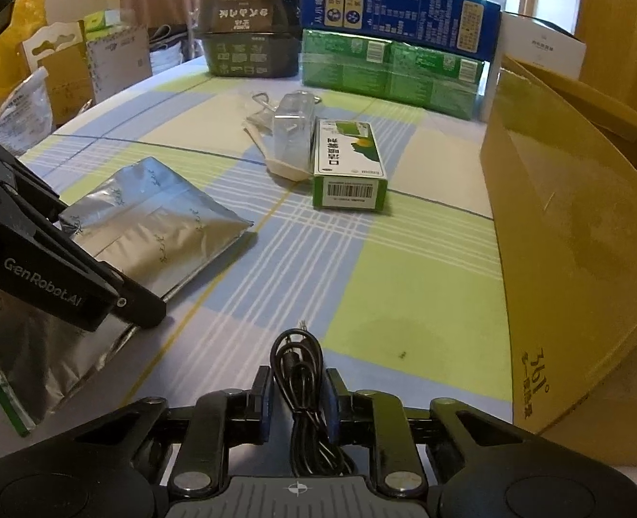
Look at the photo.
**Locate a cardboard box and estimate the distance from the camera (centimetres).**
x=578, y=227, 13.0 centimeters

**Is there a foil pouch in view? True or false?**
true

